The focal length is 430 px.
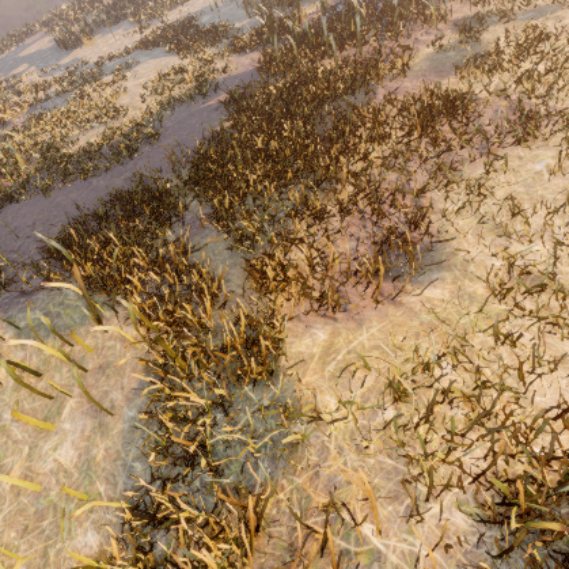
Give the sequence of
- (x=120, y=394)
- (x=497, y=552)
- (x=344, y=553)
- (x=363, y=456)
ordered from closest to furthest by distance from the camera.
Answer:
(x=497, y=552) < (x=344, y=553) < (x=363, y=456) < (x=120, y=394)

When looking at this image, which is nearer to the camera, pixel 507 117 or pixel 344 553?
pixel 344 553

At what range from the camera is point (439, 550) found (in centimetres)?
331

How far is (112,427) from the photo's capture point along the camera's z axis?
548 cm

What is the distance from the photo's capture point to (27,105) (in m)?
18.7

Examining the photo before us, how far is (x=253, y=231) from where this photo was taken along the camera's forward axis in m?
6.86

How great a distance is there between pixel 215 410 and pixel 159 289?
2262mm

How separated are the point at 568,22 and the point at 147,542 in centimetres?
1228

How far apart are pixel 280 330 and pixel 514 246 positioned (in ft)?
10.5

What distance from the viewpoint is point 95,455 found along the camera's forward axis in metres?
5.35

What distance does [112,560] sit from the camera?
4.52 meters

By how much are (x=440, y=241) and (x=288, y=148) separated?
3809mm

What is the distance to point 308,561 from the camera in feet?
11.1

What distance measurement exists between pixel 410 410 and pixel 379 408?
281 millimetres

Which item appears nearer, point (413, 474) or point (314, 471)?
point (413, 474)

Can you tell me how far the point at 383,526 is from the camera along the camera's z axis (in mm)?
3538

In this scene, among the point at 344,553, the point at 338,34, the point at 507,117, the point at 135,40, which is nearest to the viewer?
the point at 344,553

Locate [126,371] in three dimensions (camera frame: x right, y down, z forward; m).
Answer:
(-2.17, 1.17, 5.89)

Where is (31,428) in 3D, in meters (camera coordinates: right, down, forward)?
(-3.49, 1.97, 5.87)

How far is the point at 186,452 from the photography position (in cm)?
462

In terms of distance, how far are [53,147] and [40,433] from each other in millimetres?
9941

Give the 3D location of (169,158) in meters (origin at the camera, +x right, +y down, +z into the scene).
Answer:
(-2.72, -2.97, 9.78)

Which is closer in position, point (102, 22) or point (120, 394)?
point (120, 394)
